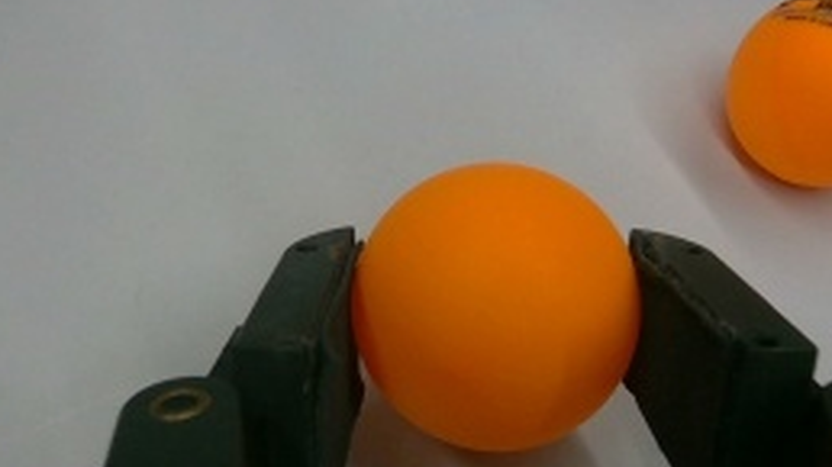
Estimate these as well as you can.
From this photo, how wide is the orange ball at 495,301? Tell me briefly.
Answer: Somewhere near 1.3 in.
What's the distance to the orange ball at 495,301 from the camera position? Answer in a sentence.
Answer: I'd say 2.8 in.
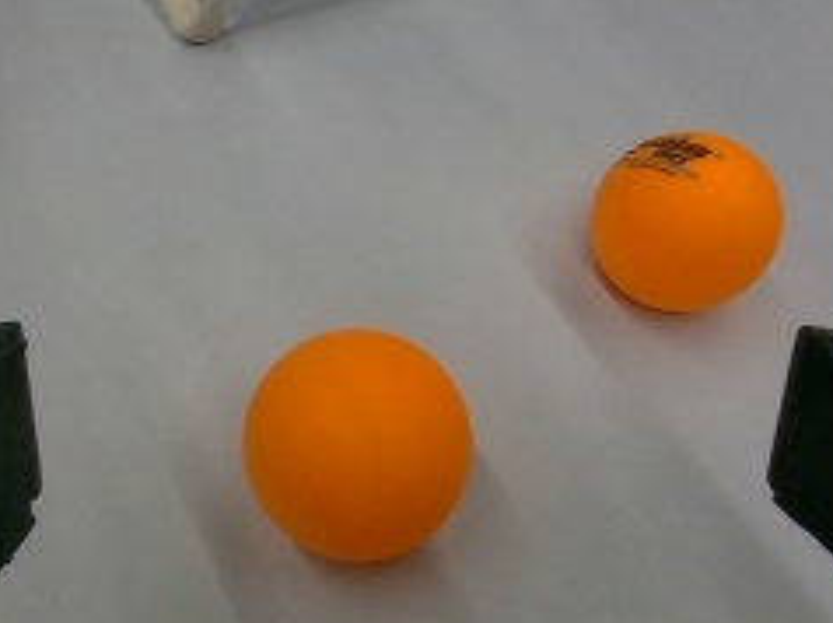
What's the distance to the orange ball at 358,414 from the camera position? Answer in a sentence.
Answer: I'd say 4.7 in.
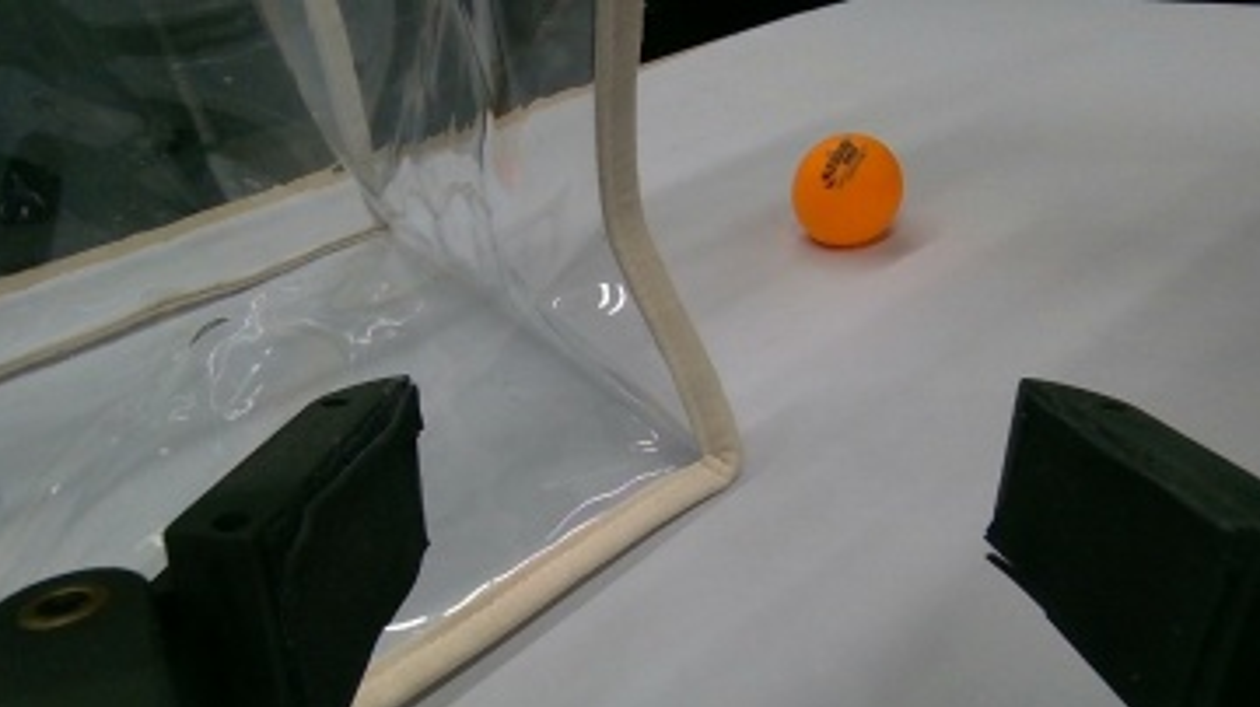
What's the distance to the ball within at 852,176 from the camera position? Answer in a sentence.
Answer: I'd say 10.5 in.
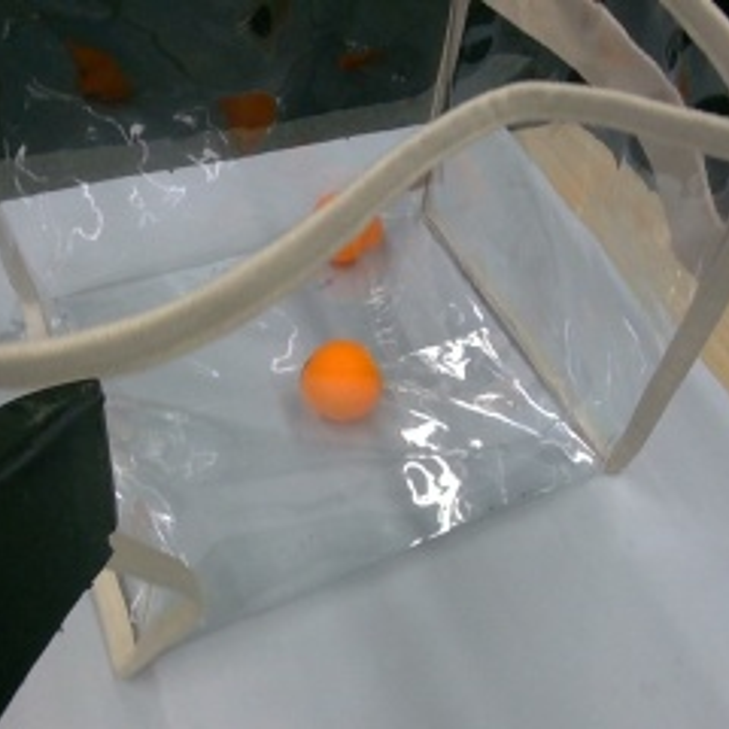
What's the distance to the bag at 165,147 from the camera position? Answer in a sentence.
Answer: I'd say 13.9 in.
